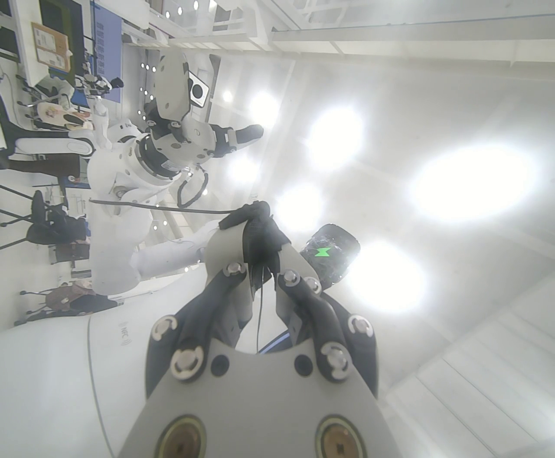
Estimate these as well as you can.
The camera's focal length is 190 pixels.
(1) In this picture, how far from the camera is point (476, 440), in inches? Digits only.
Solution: 117.5
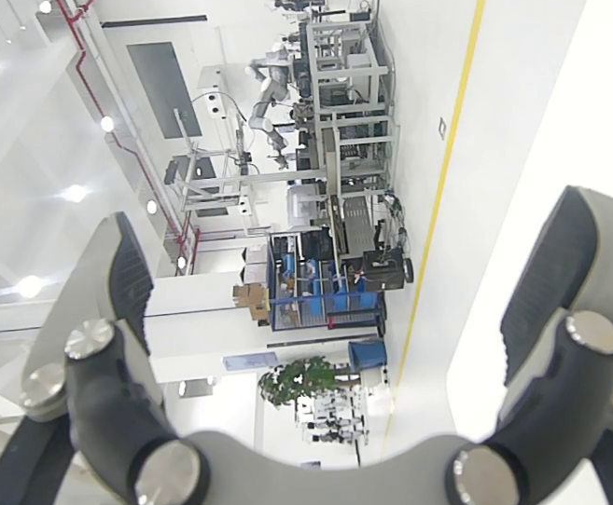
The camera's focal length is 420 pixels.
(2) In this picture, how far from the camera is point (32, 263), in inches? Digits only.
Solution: 230.6
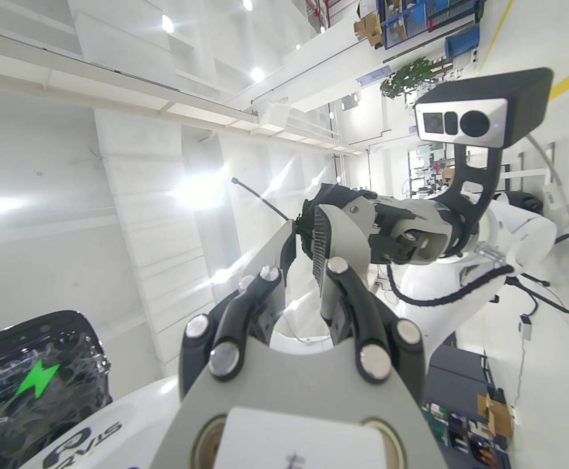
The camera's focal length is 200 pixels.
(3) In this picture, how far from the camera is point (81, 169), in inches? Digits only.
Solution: 137.5
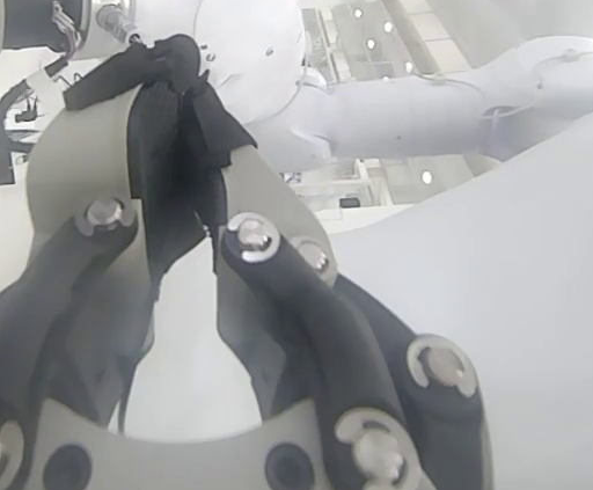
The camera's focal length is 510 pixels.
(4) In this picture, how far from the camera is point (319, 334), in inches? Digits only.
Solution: 3.2
